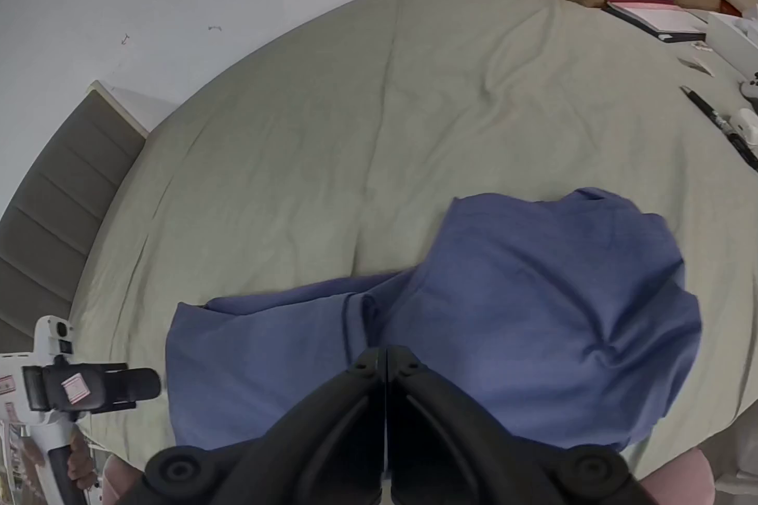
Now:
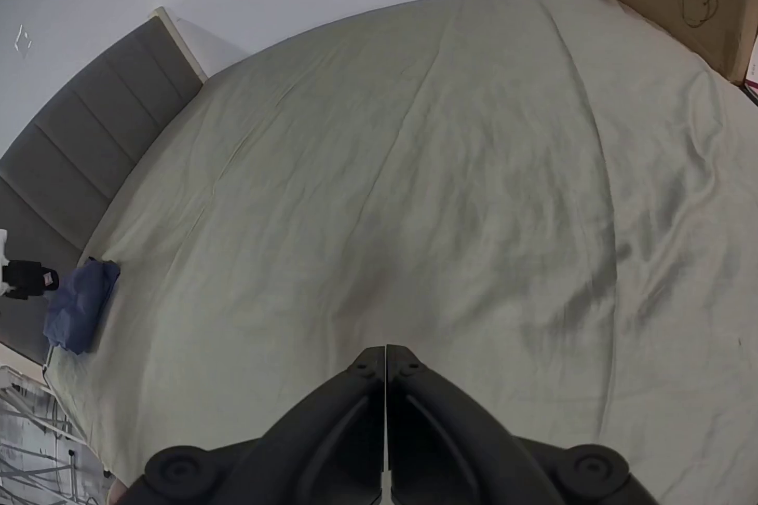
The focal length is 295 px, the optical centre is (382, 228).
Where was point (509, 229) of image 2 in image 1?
[294, 205]
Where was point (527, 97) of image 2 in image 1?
[339, 96]
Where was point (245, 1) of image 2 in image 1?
[163, 60]
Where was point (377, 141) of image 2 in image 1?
[237, 165]
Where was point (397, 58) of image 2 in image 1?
[267, 89]
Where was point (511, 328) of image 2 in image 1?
[284, 272]
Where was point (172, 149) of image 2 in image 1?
[125, 203]
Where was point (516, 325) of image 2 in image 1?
[288, 269]
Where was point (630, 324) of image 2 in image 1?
[369, 255]
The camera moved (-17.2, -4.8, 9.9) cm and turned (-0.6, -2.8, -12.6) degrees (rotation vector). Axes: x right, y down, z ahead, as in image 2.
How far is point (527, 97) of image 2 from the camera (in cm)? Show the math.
Match in image 1: (339, 96)
Lens distortion: too large to triangulate
Depth ≈ 30.5 cm
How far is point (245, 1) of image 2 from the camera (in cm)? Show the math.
Match in image 1: (163, 60)
Lens distortion: too large to triangulate
Depth ≈ 74.1 cm
